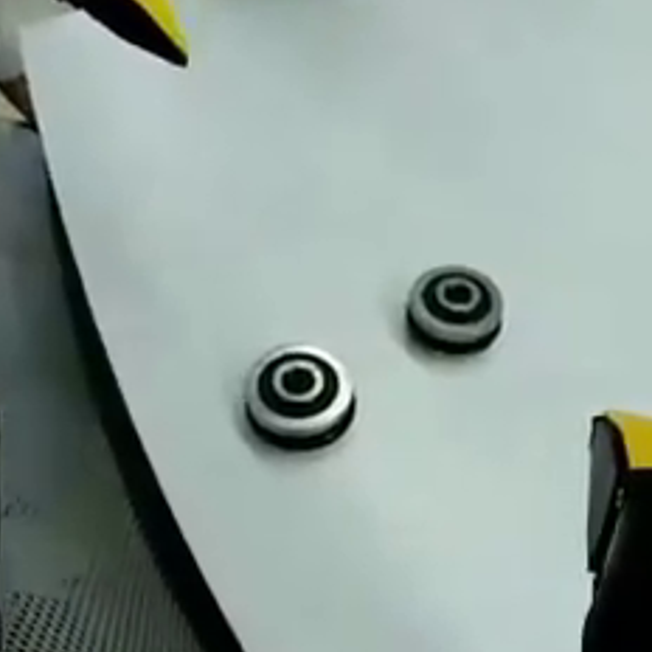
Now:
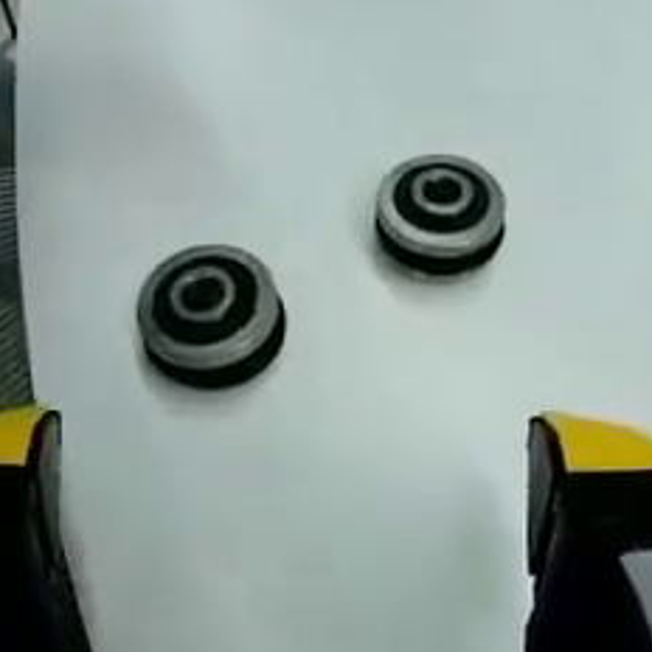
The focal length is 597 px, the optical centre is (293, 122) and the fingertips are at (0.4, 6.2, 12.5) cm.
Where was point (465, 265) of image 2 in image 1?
[476, 346]
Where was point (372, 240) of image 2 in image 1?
[405, 330]
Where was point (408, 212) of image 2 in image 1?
[435, 310]
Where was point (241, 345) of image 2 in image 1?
[329, 418]
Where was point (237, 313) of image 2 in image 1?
[326, 394]
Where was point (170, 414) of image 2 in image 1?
[272, 471]
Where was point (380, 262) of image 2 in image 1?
[414, 346]
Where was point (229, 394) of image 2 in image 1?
[317, 453]
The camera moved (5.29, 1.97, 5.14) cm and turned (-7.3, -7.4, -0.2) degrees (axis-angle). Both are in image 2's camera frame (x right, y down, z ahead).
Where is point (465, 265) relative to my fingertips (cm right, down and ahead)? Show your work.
Match in image 1: (476, 346)
Lens distortion: too large to triangulate
Depth by eye: about 17.1 cm
Right of the camera: about 5.2 cm
Down from the camera: about 4.3 cm
From the fingertips = (right, down, depth) - fingertips = (5.2, 4.3, 17.1) - (0.4, 6.2, 12.5) = (4.8, -1.9, 4.6) cm
Would closing now pinch that exact spot? no
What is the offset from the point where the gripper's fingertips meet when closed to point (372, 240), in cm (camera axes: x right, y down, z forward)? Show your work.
Match in image 1: (405, 330)
Lens distortion: noticeable, but triangulation still works here
Corrected for the turn = (405, 330) rotated by (7.3, 7.4, 0.2) degrees = (481, 254)
Disparity in x = 481 - 372 = 109 px
Pixels from centre = 481 - 293 = 188 px
Depth = (focal length * move right - pixels from centre * move ahead) / disparity = (597 * 5.29 - 188 * 5.14) / 109 = (3158.13 - 966.32) / 109 = 2191.81 / 109 = 20.1 cm
Right of the camera = (x - centre x) * depth / focal length = (372 - 293) * 20.1 / 597 = 2.7 cm
Down from the camera = (y - centre y) * depth / focal length = (240 - 122) * 20.1 / 597 = 4.0 cm
From the fingertips = (right, down, depth) - fingertips = (2.7, 4.0, 20.1) - (0.4, 6.2, 12.5) = (2.3, -2.2, 7.6) cm
Would closing now pinch that exact spot? no
